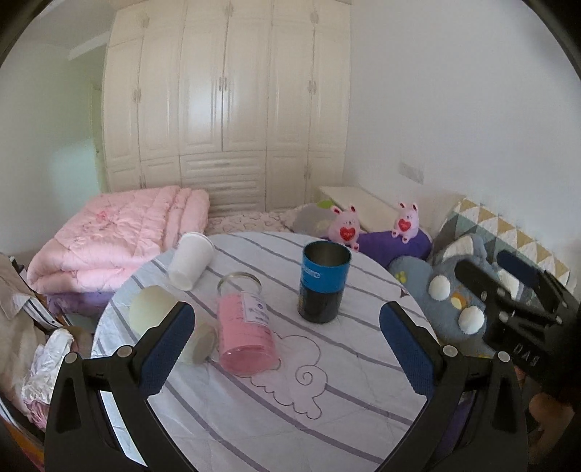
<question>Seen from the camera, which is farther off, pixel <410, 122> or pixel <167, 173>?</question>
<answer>Pixel <167, 173></answer>
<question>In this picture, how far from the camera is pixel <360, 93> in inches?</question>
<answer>62.9 in</answer>
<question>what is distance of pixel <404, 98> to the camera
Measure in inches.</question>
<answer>45.0 in</answer>
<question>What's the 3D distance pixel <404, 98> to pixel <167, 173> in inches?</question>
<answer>78.7 in</answer>
